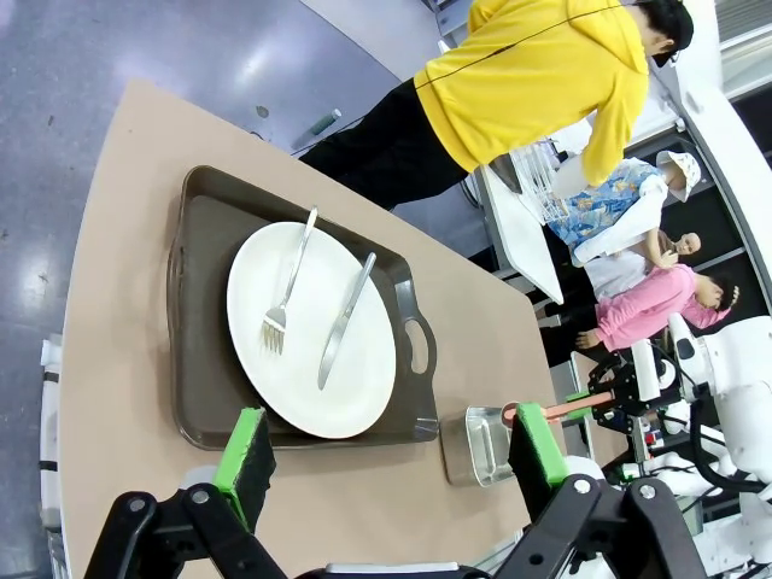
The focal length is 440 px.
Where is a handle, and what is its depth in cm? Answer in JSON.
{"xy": [315, 211], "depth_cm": 51.6}
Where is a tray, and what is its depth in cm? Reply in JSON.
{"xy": [223, 210], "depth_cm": 45.7}
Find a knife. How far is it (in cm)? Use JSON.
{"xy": [339, 328], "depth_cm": 52.3}
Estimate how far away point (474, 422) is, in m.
0.636
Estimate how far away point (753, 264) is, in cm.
355.7
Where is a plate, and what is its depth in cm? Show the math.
Location: (341, 410)
Opposite edges: (260, 229), (361, 432)
Apparent span = sqrt((361 - 260)**2 + (432 - 229)**2) = 227 px
Real span ~ 25.2 cm
Depth = focal length * real span / apparent span = 440 * 25.2 / 227 = 48.8 cm
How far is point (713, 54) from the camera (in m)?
3.117
